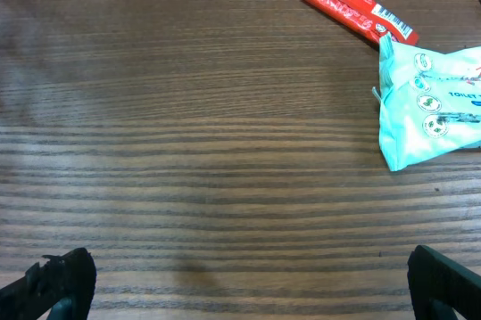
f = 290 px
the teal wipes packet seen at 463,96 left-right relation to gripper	right
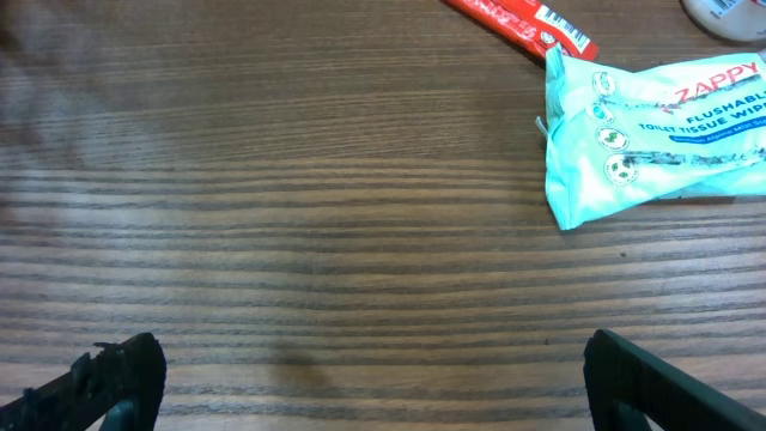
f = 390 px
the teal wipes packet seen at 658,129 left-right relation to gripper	right
